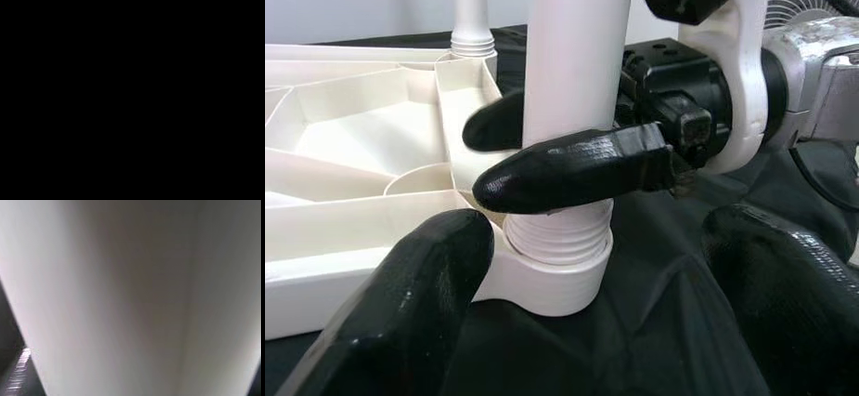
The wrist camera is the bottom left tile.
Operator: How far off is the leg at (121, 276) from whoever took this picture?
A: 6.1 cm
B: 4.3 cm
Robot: B: 4.3 cm
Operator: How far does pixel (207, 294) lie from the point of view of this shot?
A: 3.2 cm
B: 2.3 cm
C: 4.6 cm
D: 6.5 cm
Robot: C: 4.6 cm
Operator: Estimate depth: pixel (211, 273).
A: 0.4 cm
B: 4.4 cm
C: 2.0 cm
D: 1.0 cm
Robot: B: 4.4 cm
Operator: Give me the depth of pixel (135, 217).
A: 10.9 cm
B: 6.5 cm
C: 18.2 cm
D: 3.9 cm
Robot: D: 3.9 cm
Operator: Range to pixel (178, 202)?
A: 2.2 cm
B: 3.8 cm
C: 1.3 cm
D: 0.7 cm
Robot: B: 3.8 cm
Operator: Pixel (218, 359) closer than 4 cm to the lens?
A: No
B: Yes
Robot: A: No
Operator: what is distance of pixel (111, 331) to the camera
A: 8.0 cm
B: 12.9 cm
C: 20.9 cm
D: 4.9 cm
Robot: D: 4.9 cm
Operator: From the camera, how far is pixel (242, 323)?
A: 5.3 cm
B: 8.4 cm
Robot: A: 5.3 cm
